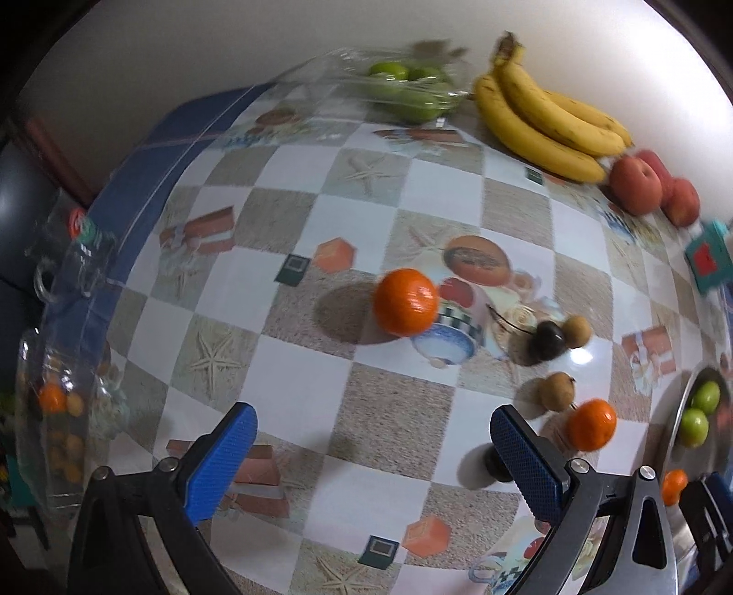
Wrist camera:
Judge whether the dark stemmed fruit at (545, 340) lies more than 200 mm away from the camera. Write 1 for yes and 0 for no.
0

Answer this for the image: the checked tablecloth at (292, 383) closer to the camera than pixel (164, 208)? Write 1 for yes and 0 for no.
1

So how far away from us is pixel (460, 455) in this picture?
15.5 cm

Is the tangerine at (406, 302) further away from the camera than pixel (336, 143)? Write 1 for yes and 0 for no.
0

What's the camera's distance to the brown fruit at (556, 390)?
14.3 cm

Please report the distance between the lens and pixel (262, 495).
14.9 cm

